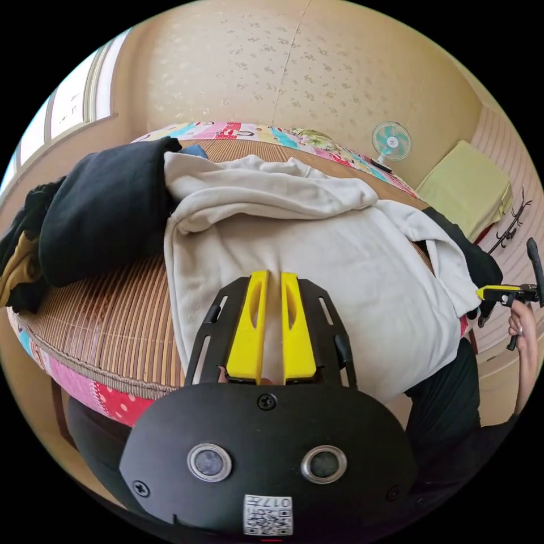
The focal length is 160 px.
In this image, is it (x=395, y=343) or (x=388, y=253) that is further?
(x=388, y=253)

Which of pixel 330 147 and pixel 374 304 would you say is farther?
pixel 330 147

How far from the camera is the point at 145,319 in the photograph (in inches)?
5.05

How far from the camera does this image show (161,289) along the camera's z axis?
0.150 metres

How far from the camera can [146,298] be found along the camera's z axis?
0.141 metres

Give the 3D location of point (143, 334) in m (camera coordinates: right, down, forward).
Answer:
(-0.130, 0.054, 0.120)

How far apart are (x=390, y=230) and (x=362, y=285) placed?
0.630 feet

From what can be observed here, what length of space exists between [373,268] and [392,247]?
0.106 m

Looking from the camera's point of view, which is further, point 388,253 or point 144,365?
point 388,253

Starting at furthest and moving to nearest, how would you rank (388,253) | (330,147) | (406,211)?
(330,147), (406,211), (388,253)

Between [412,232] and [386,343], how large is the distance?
365 mm

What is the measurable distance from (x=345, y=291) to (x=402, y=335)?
0.109 metres

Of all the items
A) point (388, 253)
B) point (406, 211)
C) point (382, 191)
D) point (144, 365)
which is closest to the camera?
point (144, 365)

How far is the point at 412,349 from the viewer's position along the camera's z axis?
16.2 cm

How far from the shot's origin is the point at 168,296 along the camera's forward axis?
14.8 centimetres

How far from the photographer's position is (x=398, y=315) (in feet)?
0.614

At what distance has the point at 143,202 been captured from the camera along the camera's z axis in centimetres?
12.5

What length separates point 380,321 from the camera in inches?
6.94

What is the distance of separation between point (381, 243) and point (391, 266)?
0.049m

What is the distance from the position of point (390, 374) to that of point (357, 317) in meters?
0.085

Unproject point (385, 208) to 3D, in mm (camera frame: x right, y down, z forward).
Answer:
(319, -202, 375)

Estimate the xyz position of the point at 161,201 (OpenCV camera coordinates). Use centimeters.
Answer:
(-13.1, -8.8, 14.4)

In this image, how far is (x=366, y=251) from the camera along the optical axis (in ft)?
0.776
